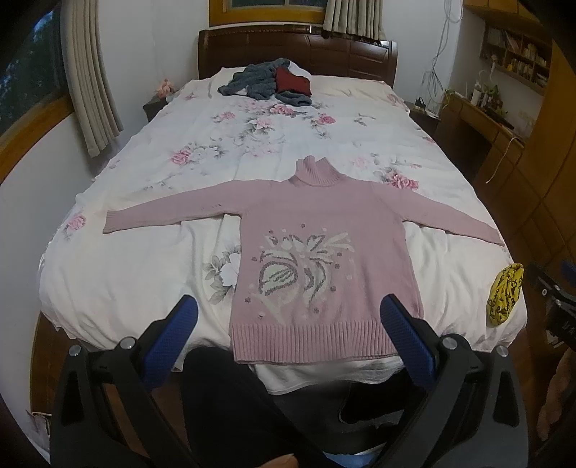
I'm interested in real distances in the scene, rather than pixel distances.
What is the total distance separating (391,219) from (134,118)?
193.5cm

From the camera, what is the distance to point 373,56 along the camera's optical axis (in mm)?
1368

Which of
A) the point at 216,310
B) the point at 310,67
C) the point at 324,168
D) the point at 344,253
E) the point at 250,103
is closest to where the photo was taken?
the point at 216,310

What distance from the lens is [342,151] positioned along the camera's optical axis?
0.826 m

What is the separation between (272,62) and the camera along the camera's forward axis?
129.4 cm

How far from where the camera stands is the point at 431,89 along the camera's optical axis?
5.220ft

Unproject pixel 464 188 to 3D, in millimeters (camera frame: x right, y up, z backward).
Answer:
(758, 205, -720)

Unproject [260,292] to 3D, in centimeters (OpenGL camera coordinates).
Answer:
(-5.8, -11.4, -43.7)

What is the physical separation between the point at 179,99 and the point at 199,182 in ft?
3.467

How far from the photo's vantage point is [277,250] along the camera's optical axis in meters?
0.507

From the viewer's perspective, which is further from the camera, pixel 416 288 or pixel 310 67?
pixel 310 67

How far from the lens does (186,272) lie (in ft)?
1.470

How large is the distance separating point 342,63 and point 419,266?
1.841 metres

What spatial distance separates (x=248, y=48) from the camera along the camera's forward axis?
1320 mm

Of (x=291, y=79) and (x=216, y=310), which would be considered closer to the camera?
(x=216, y=310)

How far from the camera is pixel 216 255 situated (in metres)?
0.481

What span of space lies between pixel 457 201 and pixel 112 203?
1.211 m
